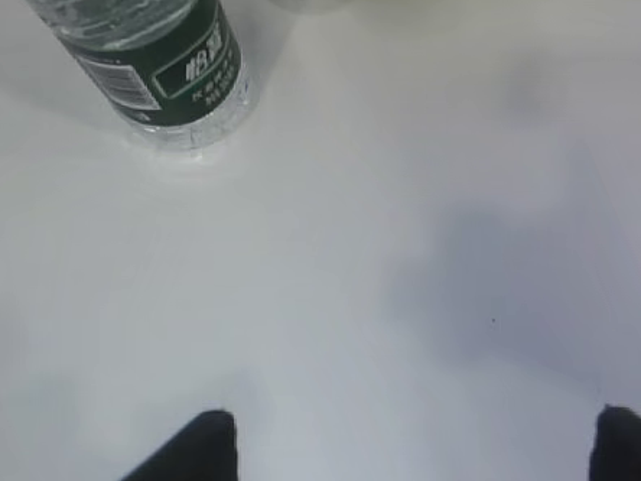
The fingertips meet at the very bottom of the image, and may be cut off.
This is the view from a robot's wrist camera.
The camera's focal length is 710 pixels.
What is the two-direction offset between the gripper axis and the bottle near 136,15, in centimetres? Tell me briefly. The gripper should go 8.8 centimetres left and 6.7 centimetres up.
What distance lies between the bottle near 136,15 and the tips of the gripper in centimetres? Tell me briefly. 18.2 centimetres.
